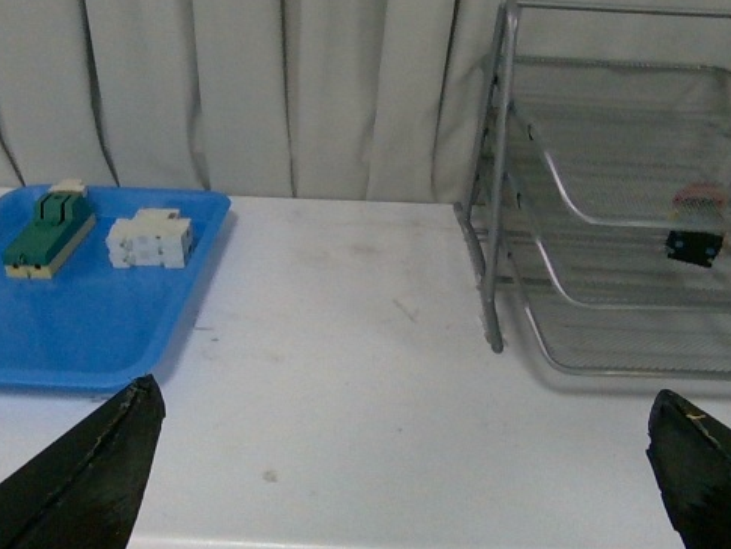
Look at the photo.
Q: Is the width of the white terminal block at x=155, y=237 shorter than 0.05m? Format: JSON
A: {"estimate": false}
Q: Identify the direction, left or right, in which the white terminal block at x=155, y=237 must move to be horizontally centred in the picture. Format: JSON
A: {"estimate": "right"}
